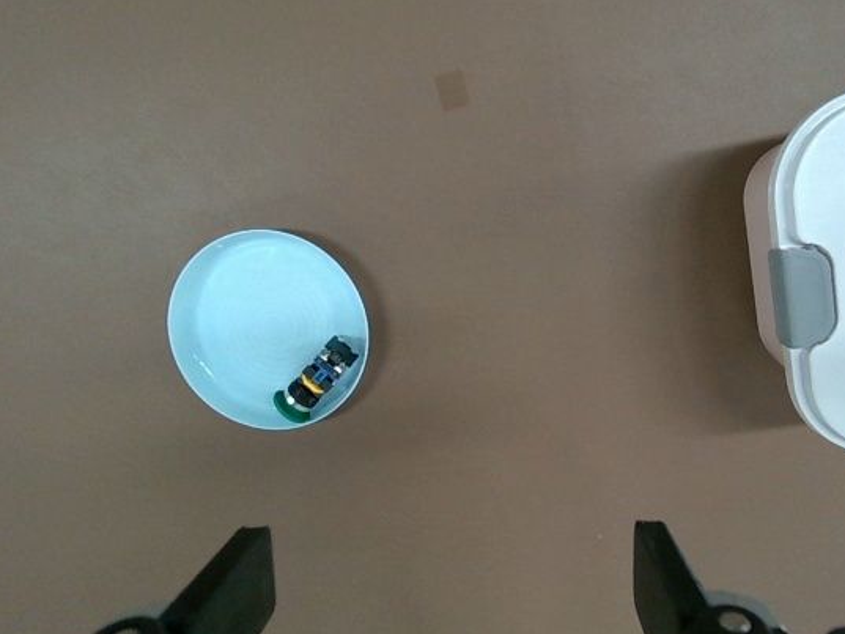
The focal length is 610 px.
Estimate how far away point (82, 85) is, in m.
0.540
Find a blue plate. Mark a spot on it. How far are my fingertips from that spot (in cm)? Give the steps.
Where the fingertips would meet: at (457, 534), depth ≈ 16.4 cm
Blue plate: at (261, 298), depth ≈ 56.4 cm
Ahead = object depth − fingertip depth = 56.4 − 16.4 = 40.0 cm
Right of the fingertips ≈ -20.7 cm
Down from the fingertips ≈ -6.8 cm
Total distance = √(ahead² + right² + down²) = √(40.0² + (-20.7)² + (-6.8)²) = 45.5 cm
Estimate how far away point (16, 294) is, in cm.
57.9
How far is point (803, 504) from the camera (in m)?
0.573
